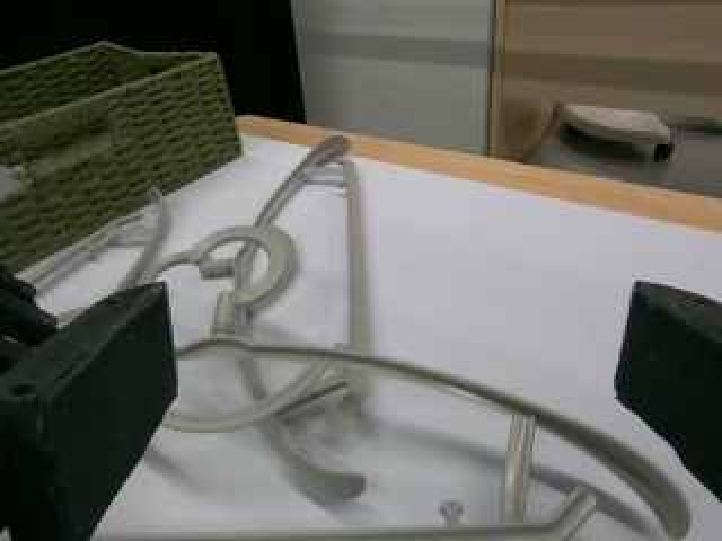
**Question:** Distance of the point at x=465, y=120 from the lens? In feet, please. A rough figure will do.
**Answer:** Approximately 5 ft.

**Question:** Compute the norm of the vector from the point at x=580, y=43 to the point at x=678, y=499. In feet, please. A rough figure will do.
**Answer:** 5 ft or so.

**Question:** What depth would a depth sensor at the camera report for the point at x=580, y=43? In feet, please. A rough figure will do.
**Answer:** Close to 4 ft.

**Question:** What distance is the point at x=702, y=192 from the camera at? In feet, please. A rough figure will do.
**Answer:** 5 ft or so.

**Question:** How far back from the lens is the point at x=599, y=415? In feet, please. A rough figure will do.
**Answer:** About 1 ft from the camera.

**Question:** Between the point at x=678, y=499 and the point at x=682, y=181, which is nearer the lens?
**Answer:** The point at x=678, y=499 is closer.

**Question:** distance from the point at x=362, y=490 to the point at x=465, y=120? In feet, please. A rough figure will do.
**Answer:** Roughly 5 ft in a straight line.

